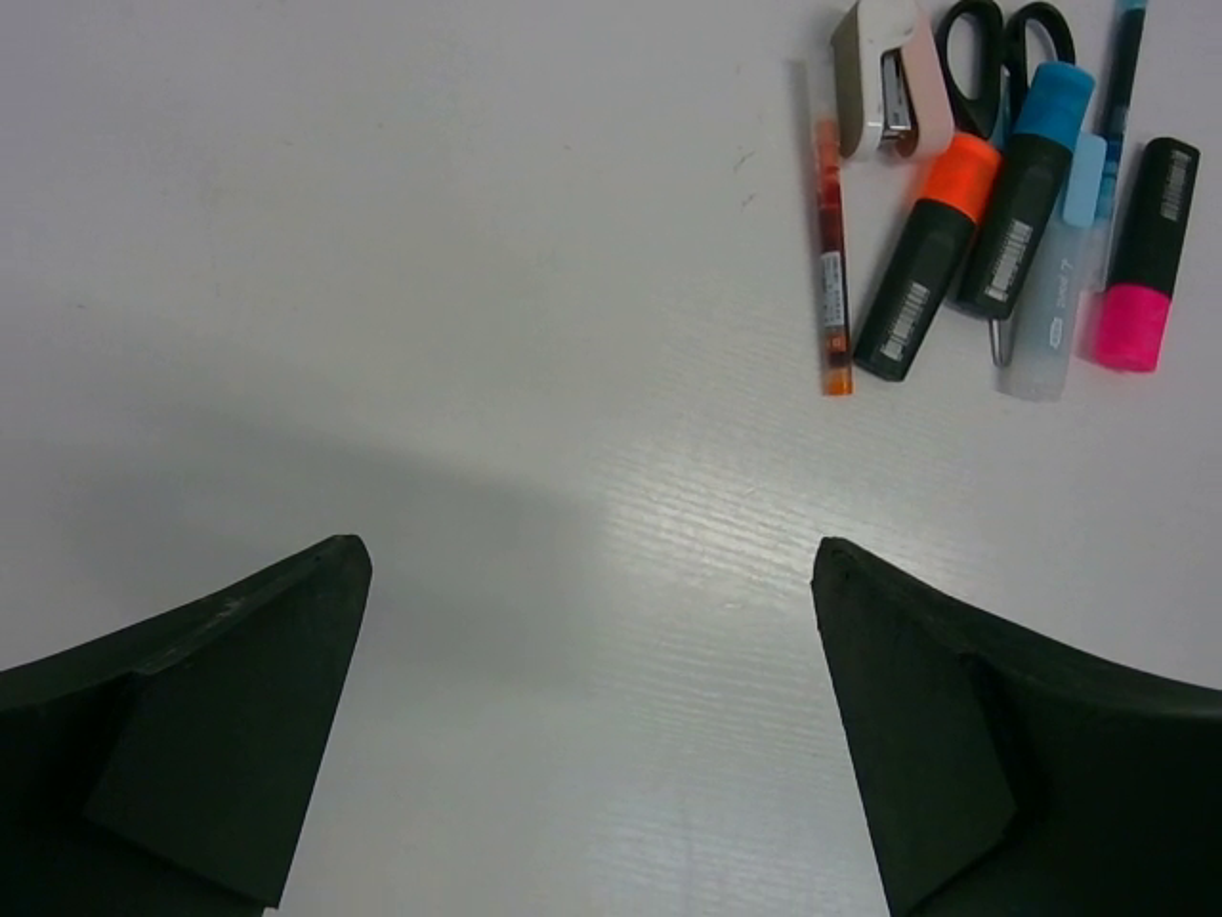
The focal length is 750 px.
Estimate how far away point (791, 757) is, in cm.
29.8
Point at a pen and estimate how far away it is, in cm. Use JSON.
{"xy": [1110, 128], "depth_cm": 32.5}
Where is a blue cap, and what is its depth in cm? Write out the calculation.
Position in the image: (1054, 109)
Edge pixels: (1045, 135), (1067, 66)
Size in pixels = sqrt((1067 - 1045)**2 + (135 - 66)**2) = 72 px
Actual size ~ 3.0 cm
Distance = focal length * actual size / size in pixels = 750 * 3.0 / 72 = 31.2 cm
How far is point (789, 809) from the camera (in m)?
0.297
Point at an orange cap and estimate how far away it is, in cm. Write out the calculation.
Position in the image: (965, 170)
Edge pixels: (950, 205), (980, 140)
Size in pixels = sqrt((980 - 950)**2 + (205 - 140)**2) = 72 px
Actual size ~ 3.1 cm
Distance = focal length * actual size / size in pixels = 750 * 3.1 / 72 = 32.3 cm
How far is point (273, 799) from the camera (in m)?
0.110
